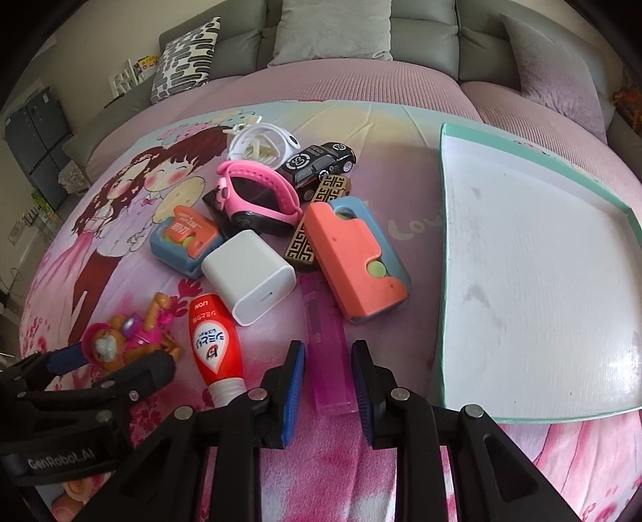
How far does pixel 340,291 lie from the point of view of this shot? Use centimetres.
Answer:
Roughly 12 centimetres from the viewpoint.
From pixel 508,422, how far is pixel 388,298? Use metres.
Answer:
approx 0.10 metres
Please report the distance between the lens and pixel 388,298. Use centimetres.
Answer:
The camera is 12 centimetres from pixel 388,298.
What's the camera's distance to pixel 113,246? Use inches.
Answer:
Pixel 113,246 sits about 8 inches away.
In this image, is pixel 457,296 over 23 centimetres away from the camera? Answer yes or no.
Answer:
No.
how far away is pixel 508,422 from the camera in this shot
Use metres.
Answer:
It's roughly 0.09 metres from the lens.
